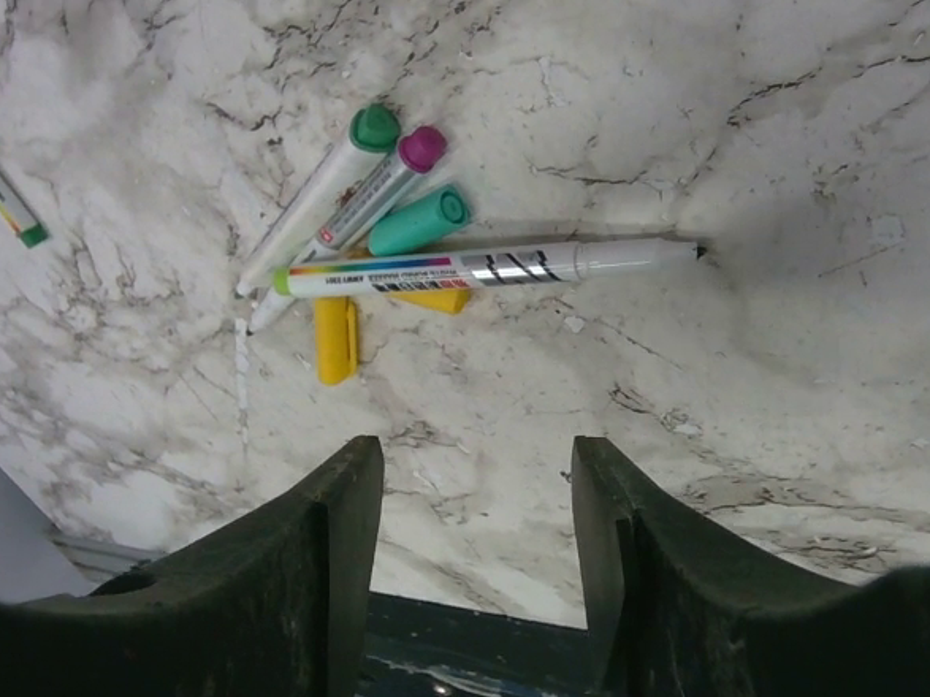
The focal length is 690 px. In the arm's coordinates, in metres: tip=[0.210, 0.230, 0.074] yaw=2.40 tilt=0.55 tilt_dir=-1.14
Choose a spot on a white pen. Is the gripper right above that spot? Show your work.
White pen: at (558, 262)
Spot straight below the gripper: (592, 311)
Error right in the picture ≈ -0.006 m
Error up in the picture ≈ 0.020 m
Picture right, in the arm's axes = (cos(yaw), sin(yaw)) = (cos(2.40), sin(2.40)) = (-0.737, 0.675)
Picture up, in the arm's axes = (-sin(yaw), cos(yaw)) = (-0.675, -0.737)
Move = error right × picture right + error up × picture up = -0.006 × (-0.737, 0.675) + 0.020 × (-0.675, -0.737) = (-0.009, -0.019) m
Goal = tip + move = (0.210, 0.230) + (-0.009, -0.019) = (0.201, 0.211) m
Distance to move = √((-0.009)² + (-0.019)²) = 0.021 m
Lined up (within 0.02 m)? 0.021 ≥ 0.02, so no
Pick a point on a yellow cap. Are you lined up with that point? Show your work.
Yellow cap: at (344, 344)
Spot straight below the gripper: (592, 311)
Error right in the picture ≈ -0.089 m
Error up in the picture ≈ -0.039 m
Picture right, in the arm's axes = (cos(yaw), sin(yaw)) = (cos(2.40), sin(2.40)) = (-0.737, 0.675)
Picture up, in the arm's axes = (-sin(yaw), cos(yaw)) = (-0.675, -0.737)
Move = error right × picture right + error up × picture up = -0.089 × (-0.737, 0.675) + (-0.039) × (-0.675, -0.737) = (0.092, -0.031) m
Goal = tip + move = (0.210, 0.230) + (0.092, -0.031) = (0.302, 0.199) m
Distance to move = √(0.092² + (-0.031)²) = 0.097 m
Lined up (within 0.02 m)? 0.097 ≥ 0.02, so no
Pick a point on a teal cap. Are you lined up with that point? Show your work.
Teal cap: at (428, 219)
Spot straight below the gripper: (592, 311)
Error right in the picture ≈ -0.044 m
Error up in the picture ≈ 0.023 m
Picture right, in the arm's axes = (cos(yaw), sin(yaw)) = (cos(2.40), sin(2.40)) = (-0.737, 0.675)
Picture up, in the arm's axes = (-sin(yaw), cos(yaw)) = (-0.675, -0.737)
Move = error right × picture right + error up × picture up = -0.044 × (-0.737, 0.675) + 0.023 × (-0.675, -0.737) = (0.017, -0.047) m
Goal = tip + move = (0.210, 0.230) + (0.017, -0.047) = (0.227, 0.183) m
Distance to move = √(0.017² + (-0.047)²) = 0.050 m
Lined up (within 0.02 m)? 0.050 ≥ 0.02, so no
